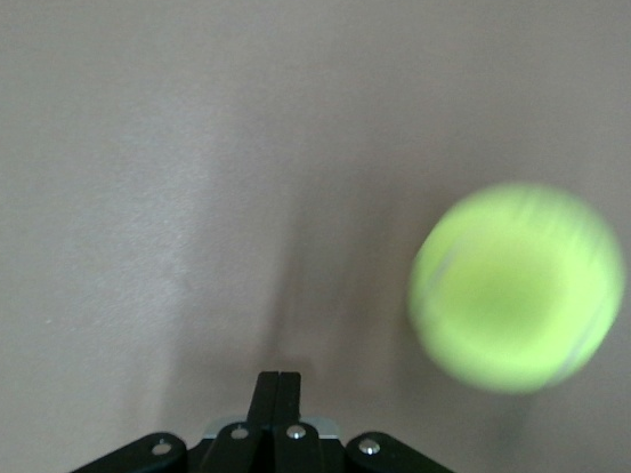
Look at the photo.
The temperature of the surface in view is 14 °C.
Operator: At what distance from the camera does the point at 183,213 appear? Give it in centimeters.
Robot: About 16.8 centimetres.
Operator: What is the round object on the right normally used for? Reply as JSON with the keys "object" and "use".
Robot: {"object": "tennis ball", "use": "playing tennis"}
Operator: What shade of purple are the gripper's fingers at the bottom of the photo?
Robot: They're black, not purple.
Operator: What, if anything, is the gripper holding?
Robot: The gripper isn't holding anything.
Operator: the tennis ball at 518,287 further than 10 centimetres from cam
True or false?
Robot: True.
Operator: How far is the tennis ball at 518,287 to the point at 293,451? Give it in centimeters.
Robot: About 9.5 centimetres.
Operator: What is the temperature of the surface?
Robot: The surface is at 14 °C.
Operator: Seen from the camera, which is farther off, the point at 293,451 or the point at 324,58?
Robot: The point at 324,58.
